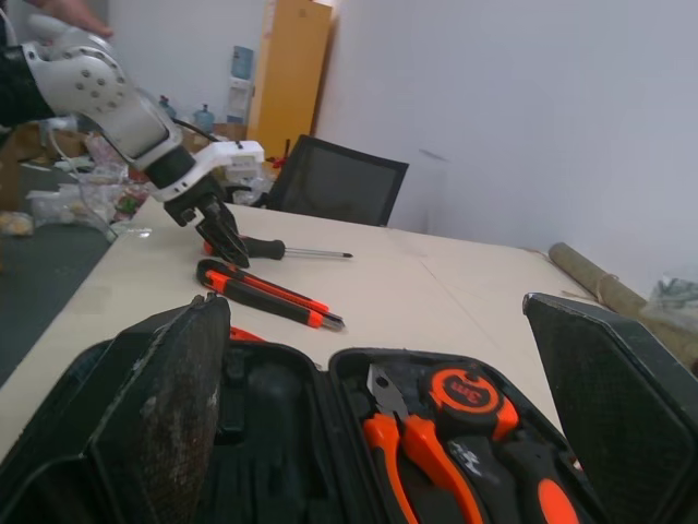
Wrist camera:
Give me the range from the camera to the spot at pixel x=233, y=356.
About 29.3cm
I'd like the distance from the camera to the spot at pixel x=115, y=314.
About 35.4cm
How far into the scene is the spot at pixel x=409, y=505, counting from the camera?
About 21.3cm
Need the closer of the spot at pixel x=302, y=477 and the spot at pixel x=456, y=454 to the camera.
The spot at pixel x=302, y=477
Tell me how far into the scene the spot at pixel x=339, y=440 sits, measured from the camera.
About 23.7cm
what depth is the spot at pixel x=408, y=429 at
About 26.0cm
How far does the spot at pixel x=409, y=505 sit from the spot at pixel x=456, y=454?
About 5.1cm
